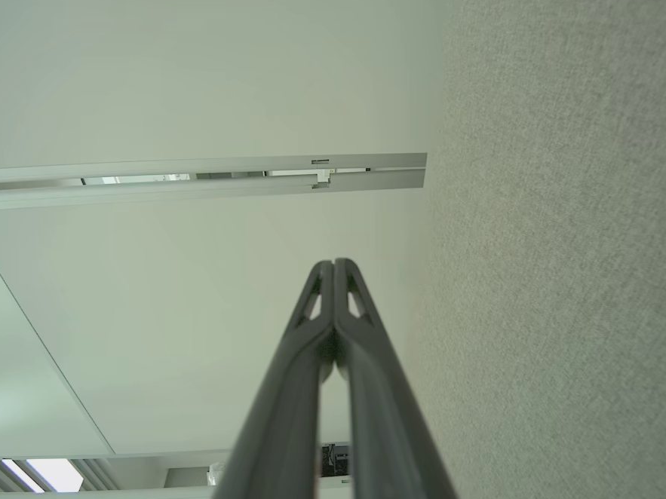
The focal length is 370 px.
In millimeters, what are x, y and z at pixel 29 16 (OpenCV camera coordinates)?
(-507, -389, 575)

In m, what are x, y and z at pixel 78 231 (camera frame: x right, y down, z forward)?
(-0.559, -0.040, 0.792)

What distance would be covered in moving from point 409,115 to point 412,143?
2.21 inches

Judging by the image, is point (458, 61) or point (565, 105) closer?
point (565, 105)

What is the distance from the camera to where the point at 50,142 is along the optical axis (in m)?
0.692

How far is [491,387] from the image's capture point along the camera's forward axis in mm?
281

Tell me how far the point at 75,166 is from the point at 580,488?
2.883 ft

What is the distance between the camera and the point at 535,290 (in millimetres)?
223

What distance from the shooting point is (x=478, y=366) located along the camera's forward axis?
11.87 inches

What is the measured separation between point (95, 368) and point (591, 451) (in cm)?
118.1

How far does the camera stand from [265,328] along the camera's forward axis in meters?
0.993

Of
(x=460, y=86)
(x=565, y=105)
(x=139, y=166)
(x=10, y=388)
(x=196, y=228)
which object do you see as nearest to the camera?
(x=565, y=105)

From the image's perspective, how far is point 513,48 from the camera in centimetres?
23.1

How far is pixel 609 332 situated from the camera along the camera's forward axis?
0.171 meters

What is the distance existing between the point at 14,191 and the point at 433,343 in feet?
2.757

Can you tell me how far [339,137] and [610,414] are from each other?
0.639 m

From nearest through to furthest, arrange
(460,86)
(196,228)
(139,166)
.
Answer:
1. (460,86)
2. (139,166)
3. (196,228)

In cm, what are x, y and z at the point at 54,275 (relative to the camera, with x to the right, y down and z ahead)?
(-65.6, 6.2, 85.0)

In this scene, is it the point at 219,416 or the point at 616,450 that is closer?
the point at 616,450

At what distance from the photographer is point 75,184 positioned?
0.728 m

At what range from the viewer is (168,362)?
3.389ft

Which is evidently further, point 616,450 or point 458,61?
point 458,61

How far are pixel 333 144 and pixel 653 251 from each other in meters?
0.636
